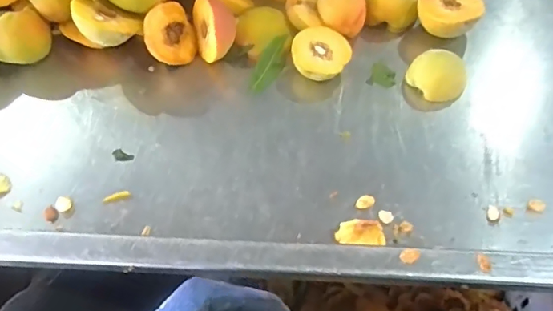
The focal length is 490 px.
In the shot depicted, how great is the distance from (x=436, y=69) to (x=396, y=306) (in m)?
0.299

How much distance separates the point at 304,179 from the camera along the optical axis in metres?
0.422

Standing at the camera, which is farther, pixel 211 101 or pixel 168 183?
pixel 211 101

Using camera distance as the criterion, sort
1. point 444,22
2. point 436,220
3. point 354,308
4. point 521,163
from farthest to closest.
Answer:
point 354,308 → point 444,22 → point 521,163 → point 436,220

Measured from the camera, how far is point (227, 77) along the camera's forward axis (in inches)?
19.53

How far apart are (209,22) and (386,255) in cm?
27.8

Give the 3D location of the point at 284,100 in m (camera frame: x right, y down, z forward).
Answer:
(0.008, -0.053, 0.473)

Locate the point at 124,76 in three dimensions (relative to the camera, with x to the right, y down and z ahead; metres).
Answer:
(-0.157, -0.081, 0.503)

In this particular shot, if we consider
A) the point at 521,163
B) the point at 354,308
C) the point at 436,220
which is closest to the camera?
the point at 436,220

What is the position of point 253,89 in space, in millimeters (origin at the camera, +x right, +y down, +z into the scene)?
(-23, -65, 482)

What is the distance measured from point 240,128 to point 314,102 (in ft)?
0.249

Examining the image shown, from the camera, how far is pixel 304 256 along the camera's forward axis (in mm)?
329

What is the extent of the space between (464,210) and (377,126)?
0.108 metres

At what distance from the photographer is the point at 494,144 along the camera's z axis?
44.9 cm

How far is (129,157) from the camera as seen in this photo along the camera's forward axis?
0.446 metres

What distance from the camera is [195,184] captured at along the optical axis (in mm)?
423

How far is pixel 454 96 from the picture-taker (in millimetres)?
457

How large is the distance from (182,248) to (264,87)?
20.4 centimetres

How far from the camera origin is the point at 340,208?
1.324ft

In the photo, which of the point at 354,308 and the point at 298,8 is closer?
the point at 298,8

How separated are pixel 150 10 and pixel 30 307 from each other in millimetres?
286

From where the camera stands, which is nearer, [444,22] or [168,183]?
[168,183]

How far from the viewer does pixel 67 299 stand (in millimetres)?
406
